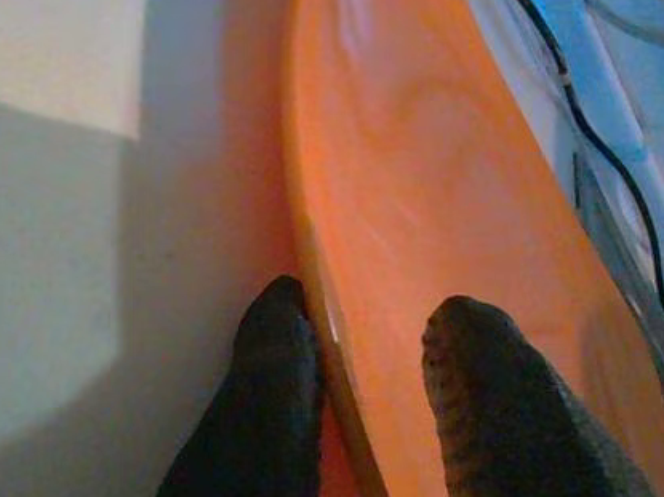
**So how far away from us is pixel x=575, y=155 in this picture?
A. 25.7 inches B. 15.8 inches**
B

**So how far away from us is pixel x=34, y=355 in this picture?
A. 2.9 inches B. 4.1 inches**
A

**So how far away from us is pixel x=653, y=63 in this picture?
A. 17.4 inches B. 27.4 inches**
A

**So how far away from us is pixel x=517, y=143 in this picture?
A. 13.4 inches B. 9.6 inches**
B

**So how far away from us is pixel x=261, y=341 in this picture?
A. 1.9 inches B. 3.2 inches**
B

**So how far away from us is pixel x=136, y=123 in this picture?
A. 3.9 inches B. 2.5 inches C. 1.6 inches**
A

